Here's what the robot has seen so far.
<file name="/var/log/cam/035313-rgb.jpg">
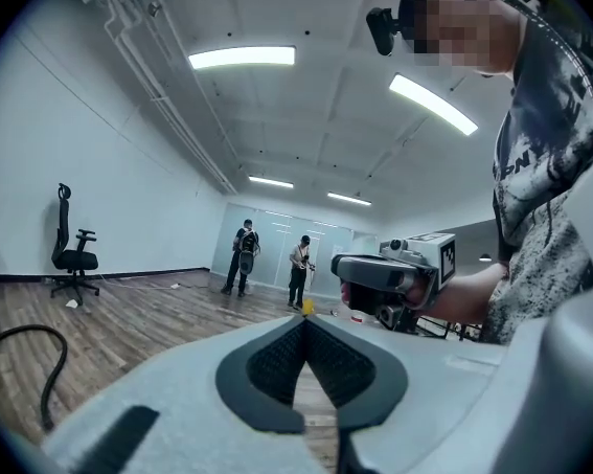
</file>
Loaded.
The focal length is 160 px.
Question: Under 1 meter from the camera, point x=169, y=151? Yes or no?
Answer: No

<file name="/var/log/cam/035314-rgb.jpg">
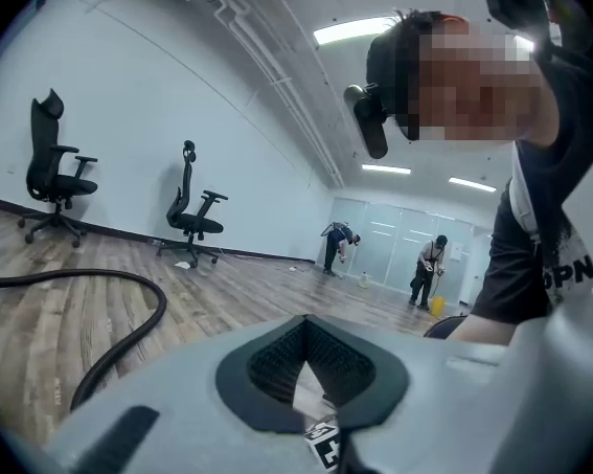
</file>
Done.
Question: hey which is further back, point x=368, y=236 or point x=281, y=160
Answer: Point x=368, y=236

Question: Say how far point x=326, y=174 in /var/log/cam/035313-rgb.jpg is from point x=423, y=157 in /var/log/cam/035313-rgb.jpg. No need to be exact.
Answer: 2.6 meters

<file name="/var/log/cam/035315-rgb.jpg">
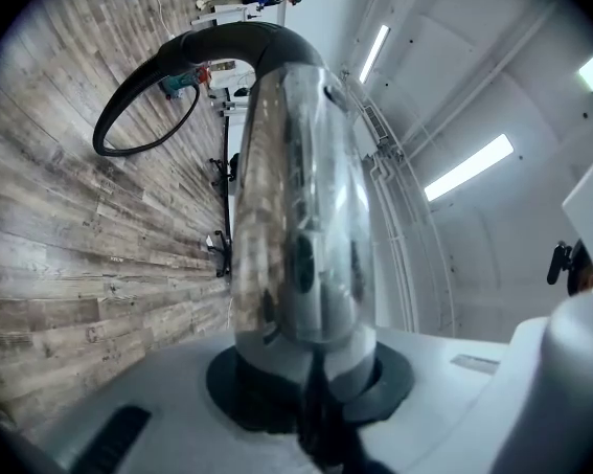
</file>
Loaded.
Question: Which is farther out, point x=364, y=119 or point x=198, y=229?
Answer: Point x=364, y=119

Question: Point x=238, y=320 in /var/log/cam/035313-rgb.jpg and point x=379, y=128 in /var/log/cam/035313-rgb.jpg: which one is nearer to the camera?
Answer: Point x=238, y=320 in /var/log/cam/035313-rgb.jpg

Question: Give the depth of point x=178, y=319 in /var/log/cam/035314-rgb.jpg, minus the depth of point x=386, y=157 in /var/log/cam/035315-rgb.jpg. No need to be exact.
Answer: -2.0 meters

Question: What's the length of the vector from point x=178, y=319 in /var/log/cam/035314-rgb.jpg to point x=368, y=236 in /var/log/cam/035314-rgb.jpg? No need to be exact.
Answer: 4.8 meters

